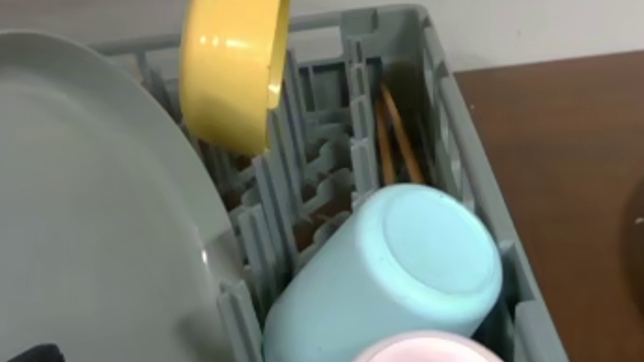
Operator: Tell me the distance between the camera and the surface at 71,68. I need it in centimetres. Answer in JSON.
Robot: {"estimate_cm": 25.3}
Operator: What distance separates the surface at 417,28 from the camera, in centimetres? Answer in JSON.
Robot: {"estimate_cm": 48.8}
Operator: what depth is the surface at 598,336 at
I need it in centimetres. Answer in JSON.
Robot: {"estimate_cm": 30.0}
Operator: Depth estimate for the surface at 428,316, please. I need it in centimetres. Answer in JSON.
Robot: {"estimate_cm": 19.0}
